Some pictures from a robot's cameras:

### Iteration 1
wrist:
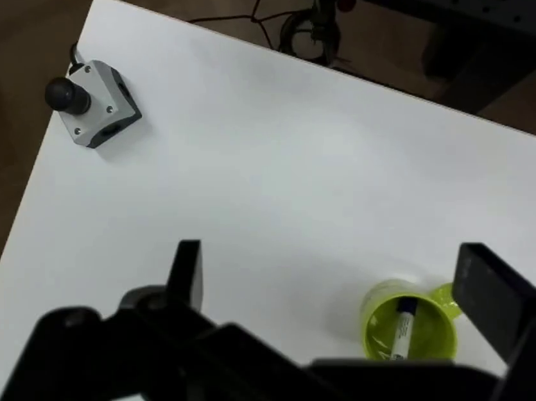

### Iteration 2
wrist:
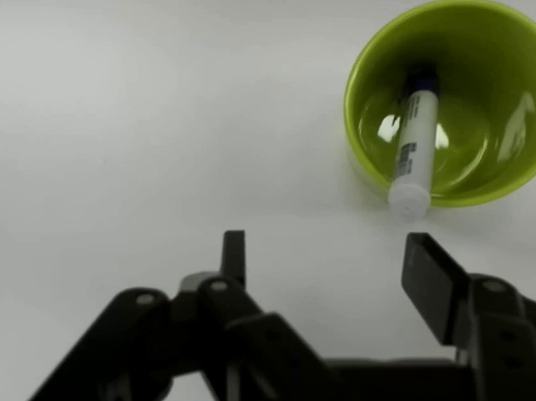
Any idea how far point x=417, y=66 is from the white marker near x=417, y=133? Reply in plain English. roughly 6.3 cm
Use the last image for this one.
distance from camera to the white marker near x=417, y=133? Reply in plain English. About 20.3 cm from the camera.
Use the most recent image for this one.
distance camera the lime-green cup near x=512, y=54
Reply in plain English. Close to 21.0 cm.
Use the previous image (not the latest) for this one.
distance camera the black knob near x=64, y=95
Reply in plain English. It's about 51.7 cm away.
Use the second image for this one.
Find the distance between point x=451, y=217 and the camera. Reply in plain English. Approximately 28.6 cm.
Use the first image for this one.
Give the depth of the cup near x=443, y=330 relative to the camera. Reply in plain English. 47.7 cm or so.
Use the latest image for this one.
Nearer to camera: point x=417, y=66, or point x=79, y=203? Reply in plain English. Point x=417, y=66 is in front.
